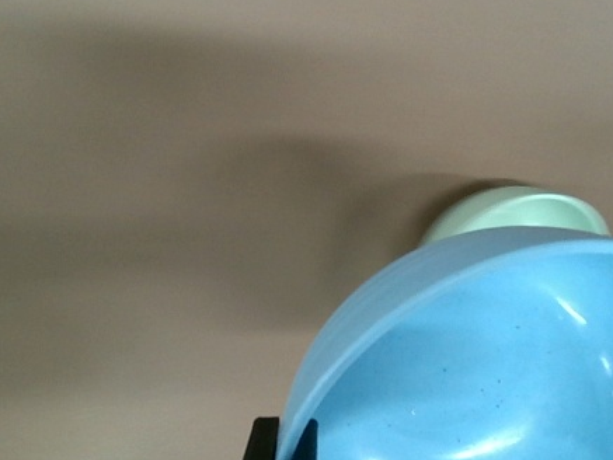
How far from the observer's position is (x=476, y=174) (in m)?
0.378

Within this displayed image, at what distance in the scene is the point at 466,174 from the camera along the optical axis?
376 mm

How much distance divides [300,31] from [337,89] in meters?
0.040

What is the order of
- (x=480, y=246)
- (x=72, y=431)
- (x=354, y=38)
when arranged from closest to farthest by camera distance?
(x=480, y=246) → (x=354, y=38) → (x=72, y=431)

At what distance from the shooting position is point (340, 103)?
33.2 cm

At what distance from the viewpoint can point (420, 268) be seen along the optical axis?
13.7cm

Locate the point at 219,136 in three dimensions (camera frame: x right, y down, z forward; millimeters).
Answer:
(-51, -55, 326)

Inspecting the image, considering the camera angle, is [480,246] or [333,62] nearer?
[480,246]

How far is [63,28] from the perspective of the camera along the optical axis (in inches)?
11.07

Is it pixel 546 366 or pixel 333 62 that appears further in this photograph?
pixel 333 62

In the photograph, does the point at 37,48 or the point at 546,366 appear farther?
the point at 37,48

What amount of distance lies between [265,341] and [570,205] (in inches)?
9.18

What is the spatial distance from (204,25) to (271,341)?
225 mm

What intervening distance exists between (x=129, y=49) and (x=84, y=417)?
0.269m

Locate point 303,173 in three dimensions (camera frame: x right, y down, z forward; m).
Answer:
(-0.002, -0.036, 0.349)

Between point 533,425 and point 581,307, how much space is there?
1.88 inches

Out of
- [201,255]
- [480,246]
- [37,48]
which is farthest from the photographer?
[201,255]

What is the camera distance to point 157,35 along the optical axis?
292 millimetres

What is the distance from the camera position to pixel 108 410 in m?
0.405

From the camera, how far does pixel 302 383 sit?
0.141 meters

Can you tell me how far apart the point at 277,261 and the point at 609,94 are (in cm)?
25.7

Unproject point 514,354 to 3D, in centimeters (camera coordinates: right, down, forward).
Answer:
(7.5, 4.5, 19.2)

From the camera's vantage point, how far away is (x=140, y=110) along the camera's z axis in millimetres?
308
